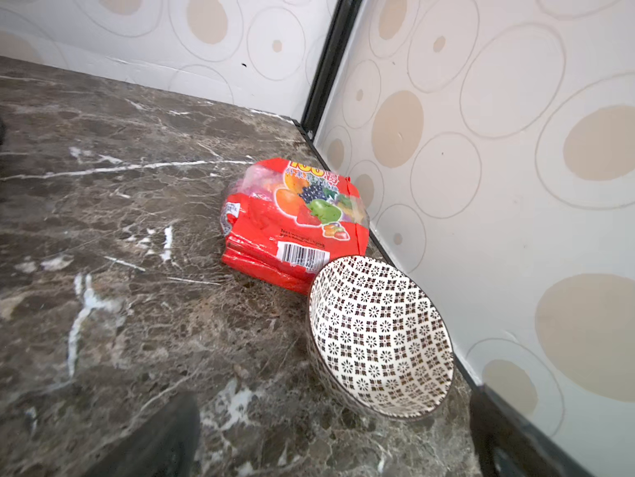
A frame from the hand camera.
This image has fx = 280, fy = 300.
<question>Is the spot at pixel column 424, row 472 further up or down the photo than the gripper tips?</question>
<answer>Down</answer>
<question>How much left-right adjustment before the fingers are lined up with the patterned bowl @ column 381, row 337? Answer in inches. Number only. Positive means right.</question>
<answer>1.6</answer>
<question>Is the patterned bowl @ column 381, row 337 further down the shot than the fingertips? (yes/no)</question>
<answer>No</answer>
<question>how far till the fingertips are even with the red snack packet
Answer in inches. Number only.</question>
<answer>7.0</answer>
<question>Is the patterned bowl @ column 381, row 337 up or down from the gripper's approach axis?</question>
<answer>down</answer>
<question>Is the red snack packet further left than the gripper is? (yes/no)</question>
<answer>Yes</answer>
